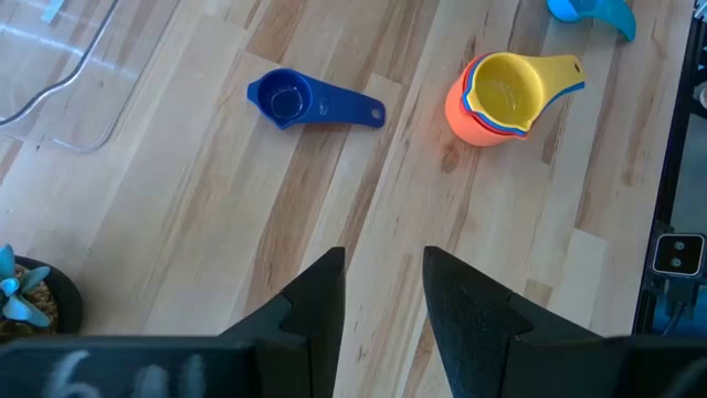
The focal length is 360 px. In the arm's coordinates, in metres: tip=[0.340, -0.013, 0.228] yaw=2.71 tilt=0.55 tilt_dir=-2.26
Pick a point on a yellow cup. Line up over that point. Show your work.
Yellow cup: at (517, 85)
Where the gripper would land: (329, 267)
Gap right in the picture ~ 0.173 m
Gap up in the picture ~ 0.169 m
Picture right, in the arm's axes = (cos(yaw), sin(yaw)) = (cos(2.71), sin(2.71)) = (-0.908, 0.418)
Picture up, in the arm's axes = (-sin(yaw), cos(yaw)) = (-0.418, -0.908)
Move = gap right * picture right + gap up * picture up = 0.173 * (-0.908, 0.418) + 0.169 * (-0.418, -0.908) = (-0.228, -0.081) m
New position = tip + move = (0.340, -0.013) + (-0.228, -0.081) = (0.112, -0.094) m
Length of the move = sqrt((-0.228)**2 + (-0.081)**2) = 0.242 m
Already lined up (within 0.02 m)? 0.242 >= 0.02, so no
